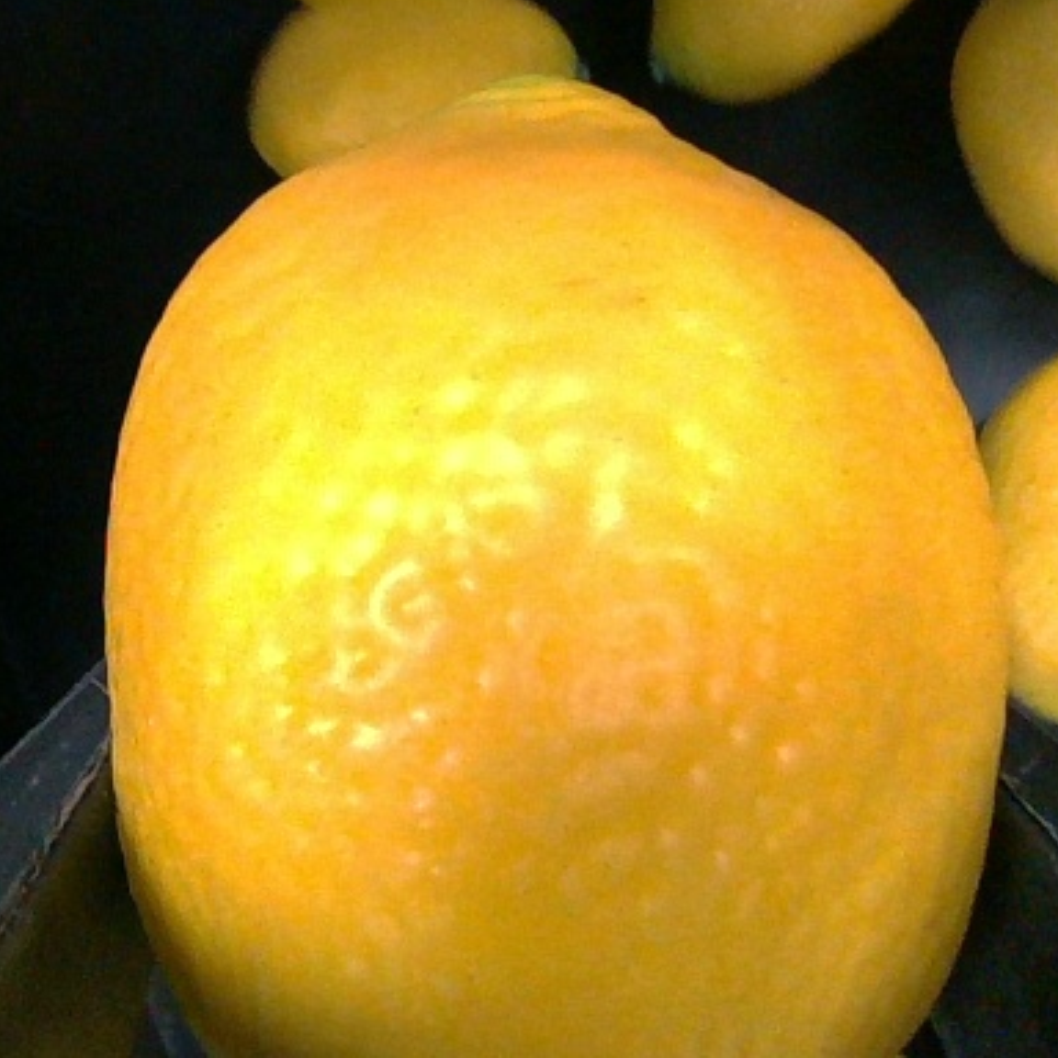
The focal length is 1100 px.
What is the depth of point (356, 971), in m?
0.062
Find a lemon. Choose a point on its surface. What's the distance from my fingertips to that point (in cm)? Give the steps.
Where the fingertips would meet: at (522, 656), depth ≈ 10.0 cm
Lemon: at (563, 593), depth ≈ 5.9 cm
Ahead = object depth − fingertip depth = 5.9 − 10.0 = -4.1 cm
Right of the fingertips ≈ -0.1 cm
Down from the fingertips ≈ -1.3 cm
Distance = √(ahead² + right² + down²) = √((-4.1)² + (-0.1)² + (-1.3)²) = 4.3 cm
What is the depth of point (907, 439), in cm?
6.8
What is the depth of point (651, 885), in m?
0.061
